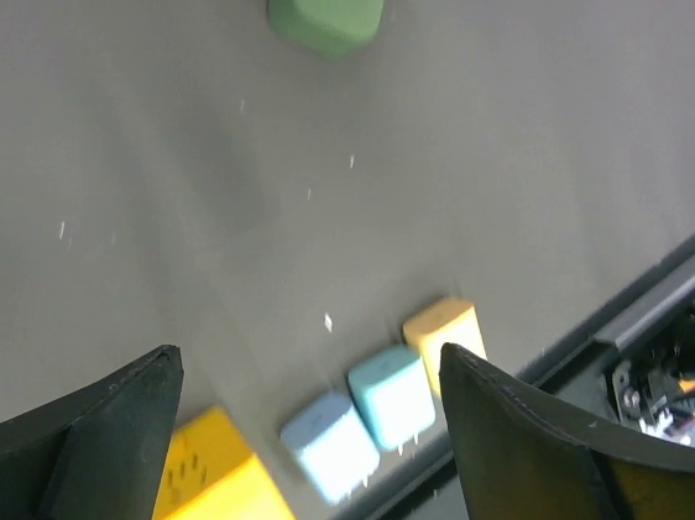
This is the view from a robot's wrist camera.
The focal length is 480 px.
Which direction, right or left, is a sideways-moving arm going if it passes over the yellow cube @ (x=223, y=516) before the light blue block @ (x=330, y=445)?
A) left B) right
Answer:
B)
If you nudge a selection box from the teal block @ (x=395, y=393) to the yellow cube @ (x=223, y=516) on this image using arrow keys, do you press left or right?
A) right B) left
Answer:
B)
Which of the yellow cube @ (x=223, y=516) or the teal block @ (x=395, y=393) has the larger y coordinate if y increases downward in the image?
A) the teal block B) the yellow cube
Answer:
B)
